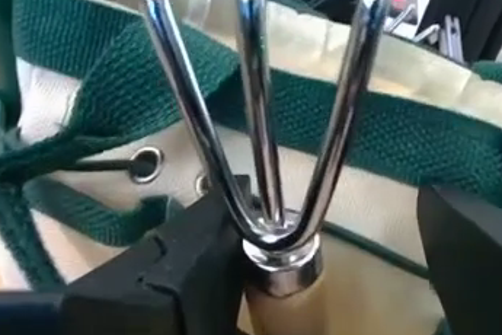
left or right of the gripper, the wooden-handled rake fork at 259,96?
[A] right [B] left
[B]
